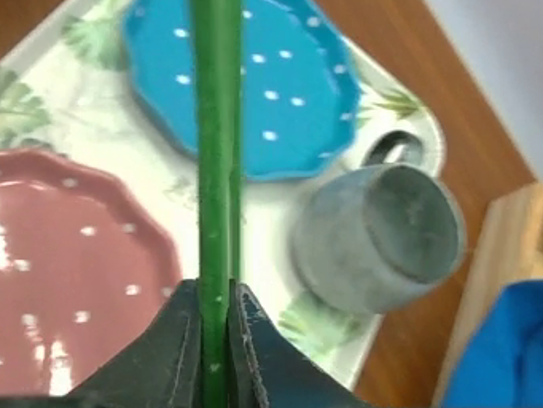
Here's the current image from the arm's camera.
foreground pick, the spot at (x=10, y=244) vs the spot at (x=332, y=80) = spot at (x=10, y=244)
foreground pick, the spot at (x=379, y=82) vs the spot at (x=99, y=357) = spot at (x=99, y=357)
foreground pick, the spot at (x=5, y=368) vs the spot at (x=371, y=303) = spot at (x=5, y=368)
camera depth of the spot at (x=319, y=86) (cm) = 50.9
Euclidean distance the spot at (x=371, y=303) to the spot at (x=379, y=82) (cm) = 22.8
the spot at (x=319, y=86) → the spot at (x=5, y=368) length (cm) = 31.7
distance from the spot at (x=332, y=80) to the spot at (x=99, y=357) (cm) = 29.2
